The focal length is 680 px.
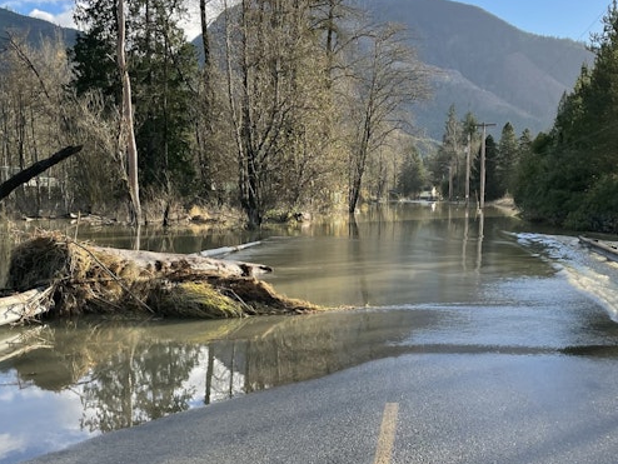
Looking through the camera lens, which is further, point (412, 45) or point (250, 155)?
point (412, 45)

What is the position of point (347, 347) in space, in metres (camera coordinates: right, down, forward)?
(0.49, 1.46, 8.57)

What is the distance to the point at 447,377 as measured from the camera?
690 cm

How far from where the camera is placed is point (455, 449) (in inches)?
190

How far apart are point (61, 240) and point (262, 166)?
2547cm

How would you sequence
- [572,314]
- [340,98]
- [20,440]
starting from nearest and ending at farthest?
[20,440] < [572,314] < [340,98]

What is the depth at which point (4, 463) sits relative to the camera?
16.6 feet

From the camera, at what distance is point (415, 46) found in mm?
56543

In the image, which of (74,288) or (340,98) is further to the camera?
(340,98)

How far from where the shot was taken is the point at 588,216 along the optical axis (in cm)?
3645

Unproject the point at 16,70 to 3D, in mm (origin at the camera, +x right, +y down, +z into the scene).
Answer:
(-20824, -11464, 51822)

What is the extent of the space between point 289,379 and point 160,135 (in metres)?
39.0

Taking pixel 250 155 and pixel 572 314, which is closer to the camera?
pixel 572 314

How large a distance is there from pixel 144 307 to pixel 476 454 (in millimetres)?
7578

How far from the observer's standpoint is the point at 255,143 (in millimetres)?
35608

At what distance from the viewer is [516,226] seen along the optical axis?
1590 inches

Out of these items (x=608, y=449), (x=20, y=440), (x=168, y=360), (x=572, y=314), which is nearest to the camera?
(x=608, y=449)

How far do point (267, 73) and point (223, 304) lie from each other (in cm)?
2589

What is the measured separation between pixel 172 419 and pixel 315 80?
108 feet

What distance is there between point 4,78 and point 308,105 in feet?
105

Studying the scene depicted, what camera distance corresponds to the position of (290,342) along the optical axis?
9083 millimetres

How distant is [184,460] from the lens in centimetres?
488

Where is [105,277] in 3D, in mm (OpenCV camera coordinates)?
(-3285, 749, 11385)
